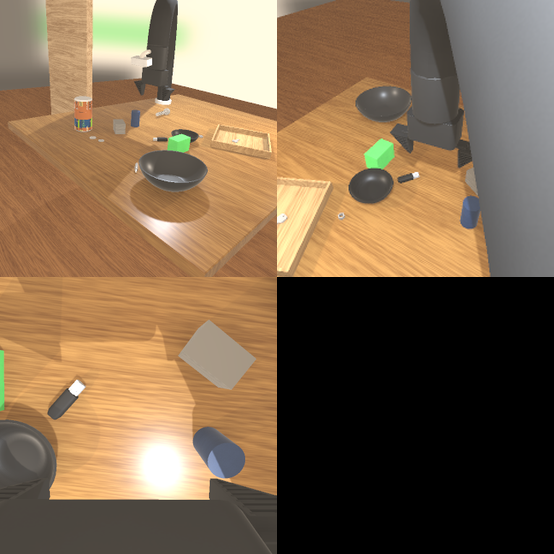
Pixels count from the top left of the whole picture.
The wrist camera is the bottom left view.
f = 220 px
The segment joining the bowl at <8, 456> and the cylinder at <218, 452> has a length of 24.2 cm.
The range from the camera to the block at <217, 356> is 20.8 cm.
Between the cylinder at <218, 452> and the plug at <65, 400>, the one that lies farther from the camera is the plug.
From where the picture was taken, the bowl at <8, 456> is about 26.9 cm away.
